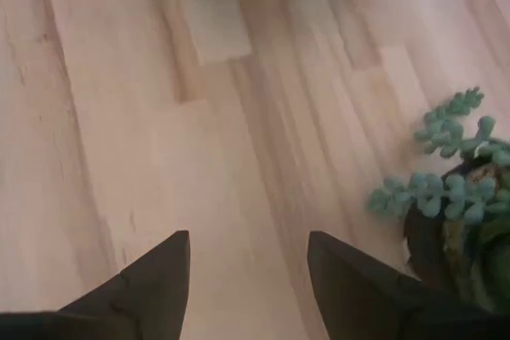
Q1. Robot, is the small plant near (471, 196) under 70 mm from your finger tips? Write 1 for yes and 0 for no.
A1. 0

